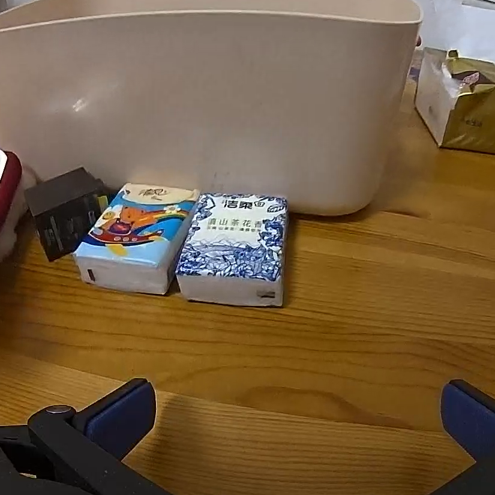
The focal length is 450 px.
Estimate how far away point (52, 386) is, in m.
0.17
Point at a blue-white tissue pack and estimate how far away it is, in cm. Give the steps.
Position in the image: (233, 254)
Edge pixels: (183, 246), (283, 252)
Size in the image = √((283 − 183)² + (252 − 246)²) = 100 px
Real size ≈ 4.7 cm
Depth = focal length × real size ÷ size in the image = 450 × 4.7 ÷ 100 = 21.1 cm
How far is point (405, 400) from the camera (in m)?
0.18
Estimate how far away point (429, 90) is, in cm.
36.4
